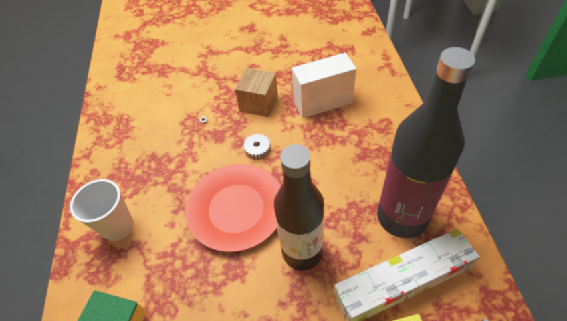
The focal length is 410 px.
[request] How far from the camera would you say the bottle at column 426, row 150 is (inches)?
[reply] 17.3 in
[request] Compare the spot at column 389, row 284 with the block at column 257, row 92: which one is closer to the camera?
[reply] the spot at column 389, row 284
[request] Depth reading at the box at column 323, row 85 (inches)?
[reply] 27.5 in
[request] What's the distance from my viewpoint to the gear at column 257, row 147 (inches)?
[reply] 27.3 in
